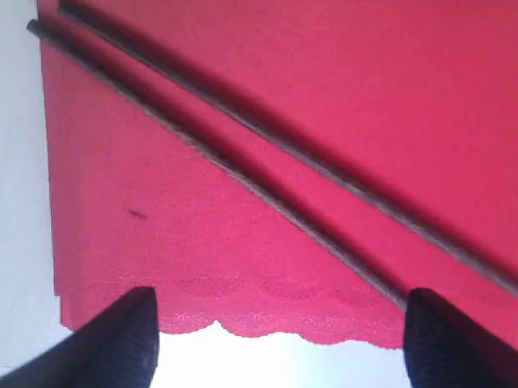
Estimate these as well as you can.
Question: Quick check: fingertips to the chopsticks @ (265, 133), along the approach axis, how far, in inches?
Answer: 2.9 in.

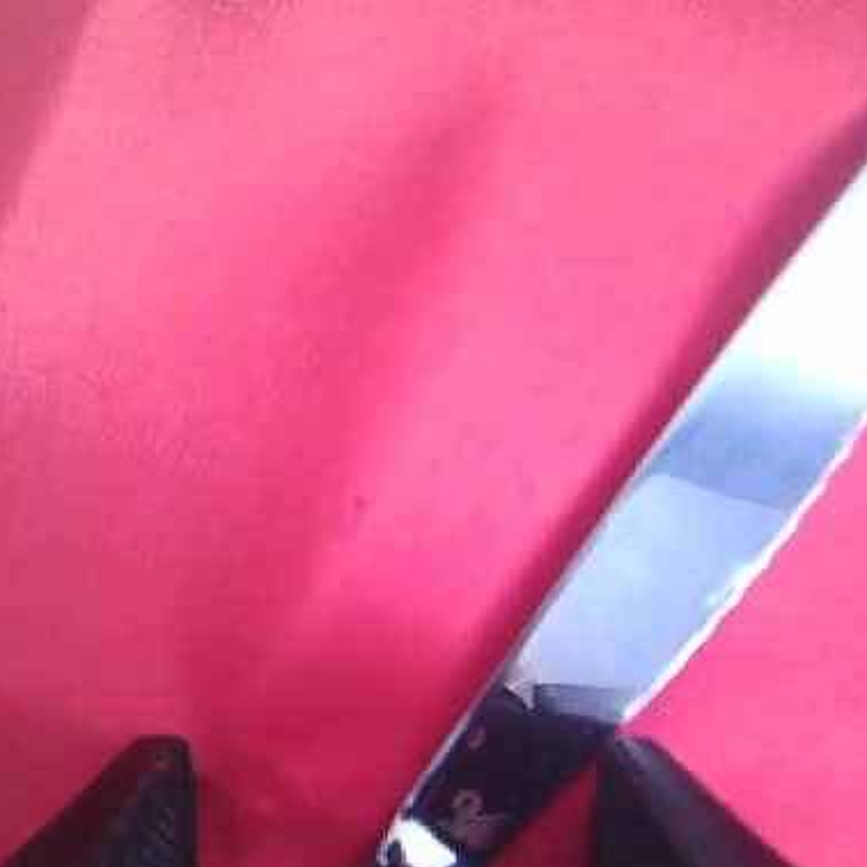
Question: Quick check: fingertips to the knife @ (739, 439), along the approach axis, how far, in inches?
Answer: 0.5 in.

